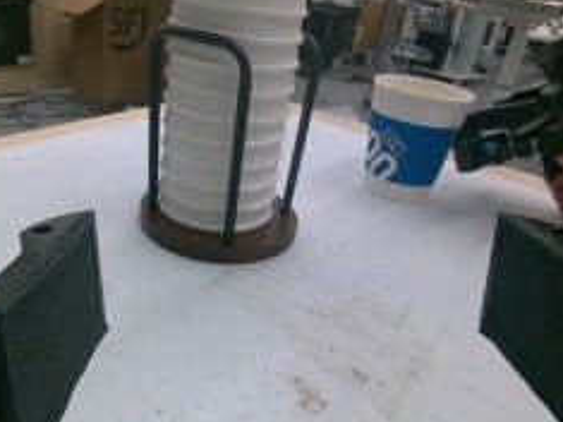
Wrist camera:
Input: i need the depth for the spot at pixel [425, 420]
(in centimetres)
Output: The camera is 22.7 cm from the spot at pixel [425, 420].
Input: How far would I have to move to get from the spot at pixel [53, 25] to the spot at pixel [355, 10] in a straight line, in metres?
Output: Somewhere around 2.388 m.
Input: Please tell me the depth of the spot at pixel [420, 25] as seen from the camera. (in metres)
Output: Roughly 4.151 m.
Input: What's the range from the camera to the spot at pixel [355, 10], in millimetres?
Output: Its depth is about 4156 mm.
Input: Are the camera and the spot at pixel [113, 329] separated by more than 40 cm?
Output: no
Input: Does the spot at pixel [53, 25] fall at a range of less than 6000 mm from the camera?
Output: yes
